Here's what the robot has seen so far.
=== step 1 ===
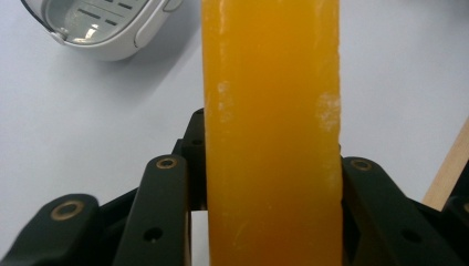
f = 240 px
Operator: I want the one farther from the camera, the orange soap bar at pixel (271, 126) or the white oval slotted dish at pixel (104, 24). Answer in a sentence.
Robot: The white oval slotted dish is the more distant one.
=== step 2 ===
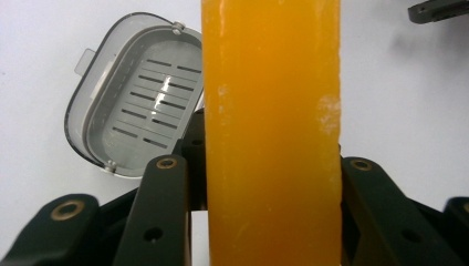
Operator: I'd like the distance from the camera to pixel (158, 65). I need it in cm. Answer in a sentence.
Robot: Its depth is about 20.0 centimetres.
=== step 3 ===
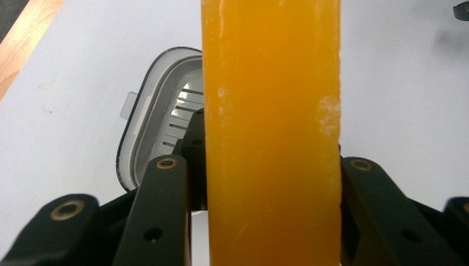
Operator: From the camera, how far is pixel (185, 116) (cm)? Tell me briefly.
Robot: Looks like 20.0 centimetres.
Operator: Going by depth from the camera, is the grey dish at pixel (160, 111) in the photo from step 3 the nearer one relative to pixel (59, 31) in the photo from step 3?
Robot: Yes.
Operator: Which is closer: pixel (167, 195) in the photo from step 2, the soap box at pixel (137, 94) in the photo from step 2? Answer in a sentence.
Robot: That would be pixel (167, 195) in the photo from step 2.
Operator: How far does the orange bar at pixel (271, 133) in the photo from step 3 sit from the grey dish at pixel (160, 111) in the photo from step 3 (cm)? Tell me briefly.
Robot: approx 15.4 centimetres
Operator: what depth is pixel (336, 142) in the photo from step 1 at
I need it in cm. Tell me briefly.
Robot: Somewhere near 7.0 centimetres.
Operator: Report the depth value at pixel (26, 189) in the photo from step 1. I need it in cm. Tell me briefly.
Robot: About 18.6 centimetres from the camera.
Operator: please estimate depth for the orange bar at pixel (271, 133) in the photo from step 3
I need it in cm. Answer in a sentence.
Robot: The orange bar at pixel (271, 133) in the photo from step 3 sits about 6.7 centimetres away.
